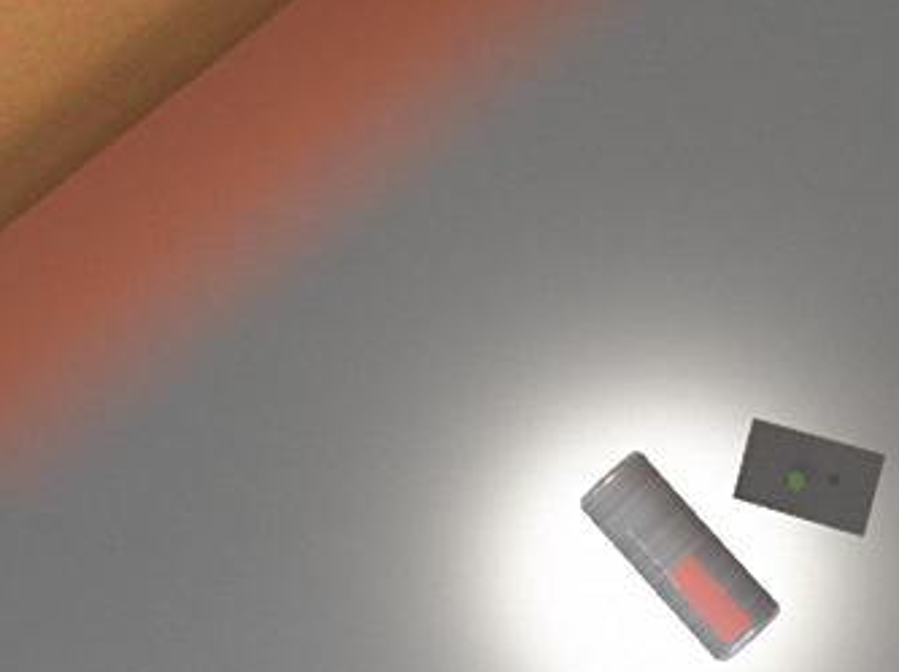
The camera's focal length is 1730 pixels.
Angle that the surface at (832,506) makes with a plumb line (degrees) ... 90 degrees
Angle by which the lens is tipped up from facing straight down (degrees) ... 10 degrees
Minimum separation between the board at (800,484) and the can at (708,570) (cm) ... 2.6cm
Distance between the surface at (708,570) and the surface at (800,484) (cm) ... 8.7cm
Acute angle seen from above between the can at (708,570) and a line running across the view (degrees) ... 49 degrees
